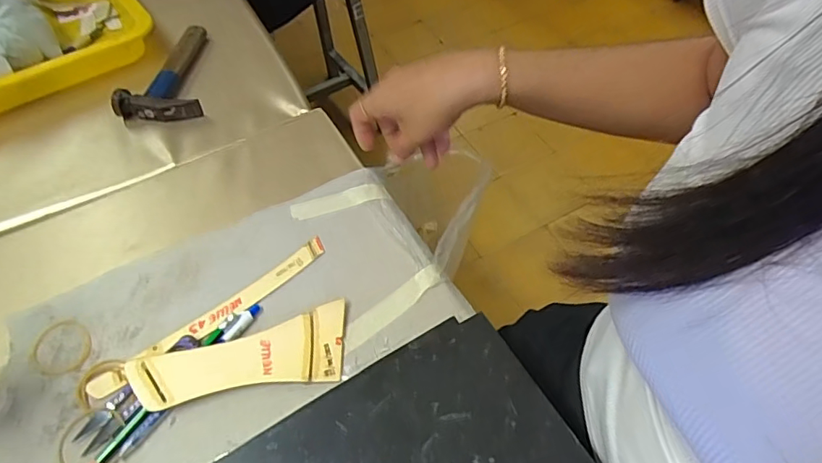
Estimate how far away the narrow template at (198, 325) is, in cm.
42.0
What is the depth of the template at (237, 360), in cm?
39.3
